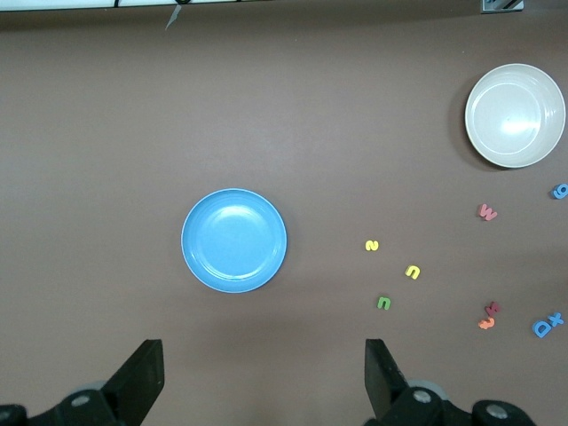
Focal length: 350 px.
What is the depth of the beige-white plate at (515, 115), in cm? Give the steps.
Real size ≈ 19.9 cm
Opposite edges: (515, 64), (515, 168)
Size in the image = 168 - 64 = 104 px
Depth = focal length × real size / size in the image = 350 × 19.9 / 104 = 67.0 cm
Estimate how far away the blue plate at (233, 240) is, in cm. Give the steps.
Real size ≈ 19.9 cm
Opposite edges: (181, 240), (287, 240)
Size in the image = 287 - 181 = 106 px
Depth = focal length × real size / size in the image = 350 × 19.9 / 106 = 65.7 cm
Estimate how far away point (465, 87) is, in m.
0.671
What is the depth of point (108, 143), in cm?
65.5
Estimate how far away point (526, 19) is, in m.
0.668
